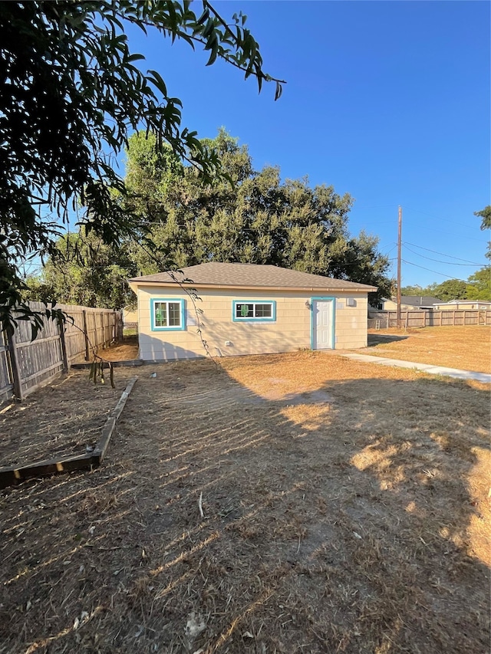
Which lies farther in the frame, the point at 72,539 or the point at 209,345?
the point at 209,345

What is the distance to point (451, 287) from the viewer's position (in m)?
67.1

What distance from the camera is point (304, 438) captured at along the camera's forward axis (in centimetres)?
369

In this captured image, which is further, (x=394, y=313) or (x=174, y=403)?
(x=394, y=313)

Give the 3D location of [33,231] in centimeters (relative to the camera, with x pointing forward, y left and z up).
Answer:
(139, 98, 44)

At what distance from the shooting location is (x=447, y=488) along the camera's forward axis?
2604 millimetres

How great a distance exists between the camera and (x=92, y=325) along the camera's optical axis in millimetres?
11133

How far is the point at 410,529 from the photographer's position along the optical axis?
6.83 feet

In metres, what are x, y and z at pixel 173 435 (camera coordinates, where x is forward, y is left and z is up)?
(3.79, 0.91, -1.36)

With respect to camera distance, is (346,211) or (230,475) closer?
(230,475)

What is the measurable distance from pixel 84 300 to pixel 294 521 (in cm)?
1780

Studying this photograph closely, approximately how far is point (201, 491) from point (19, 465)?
1.74 metres

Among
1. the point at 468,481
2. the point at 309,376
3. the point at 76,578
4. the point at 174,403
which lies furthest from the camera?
the point at 309,376

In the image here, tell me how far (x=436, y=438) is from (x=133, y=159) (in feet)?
66.9

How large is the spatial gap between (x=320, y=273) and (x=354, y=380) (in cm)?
1452

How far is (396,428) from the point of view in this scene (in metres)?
3.93

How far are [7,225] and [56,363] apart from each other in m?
7.09

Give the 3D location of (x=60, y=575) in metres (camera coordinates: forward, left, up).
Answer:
(1.69, 1.04, -1.40)

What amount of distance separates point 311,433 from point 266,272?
997cm

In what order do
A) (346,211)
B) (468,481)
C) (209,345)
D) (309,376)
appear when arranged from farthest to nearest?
(346,211) > (209,345) > (309,376) > (468,481)

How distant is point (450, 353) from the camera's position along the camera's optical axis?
35.5ft

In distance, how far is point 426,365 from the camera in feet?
28.1

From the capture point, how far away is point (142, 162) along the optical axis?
1809cm
